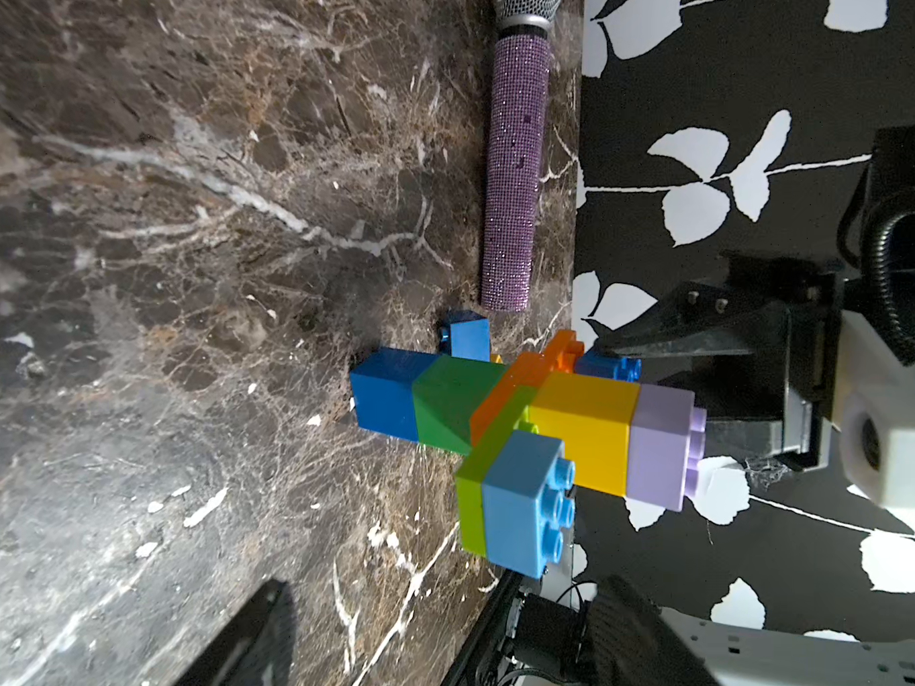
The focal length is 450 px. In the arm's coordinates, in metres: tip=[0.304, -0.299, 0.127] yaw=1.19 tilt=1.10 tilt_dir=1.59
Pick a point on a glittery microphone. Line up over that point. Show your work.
Glittery microphone: pixel (513, 177)
Going straight down, the gripper lands at: (143, 483)
Error right in the picture ~ 0.247 m
Error up in the picture ~ 0.132 m
Picture right, in the arm's axes = (cos(yaw), sin(yaw)) = (cos(1.19), sin(1.19)) = (0.372, 0.928)
Picture up, in the arm's axes = (-sin(yaw), cos(yaw)) = (-0.928, 0.372)
Move = error right * picture right + error up * picture up = 0.247 * (0.372, 0.928) + 0.132 * (-0.928, 0.372) = (-0.031, 0.278) m
New position = tip + move = (0.304, -0.299) + (-0.031, 0.278) = (0.273, -0.021) m
Distance to move = sqrt((-0.031)**2 + 0.278**2) = 0.280 m
Lined up to begin with (within 0.02 m)? 0.280 >= 0.02, so no
